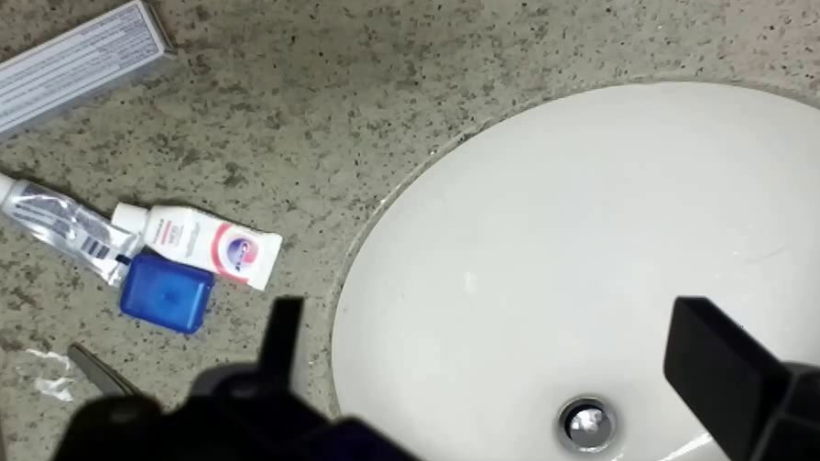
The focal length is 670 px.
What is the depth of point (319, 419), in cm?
10.1
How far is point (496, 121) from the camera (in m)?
0.411
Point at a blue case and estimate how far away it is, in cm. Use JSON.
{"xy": [167, 287], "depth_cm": 41.5}
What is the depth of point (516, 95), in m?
0.409
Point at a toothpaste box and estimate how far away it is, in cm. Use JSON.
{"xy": [106, 51], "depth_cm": 38.6}
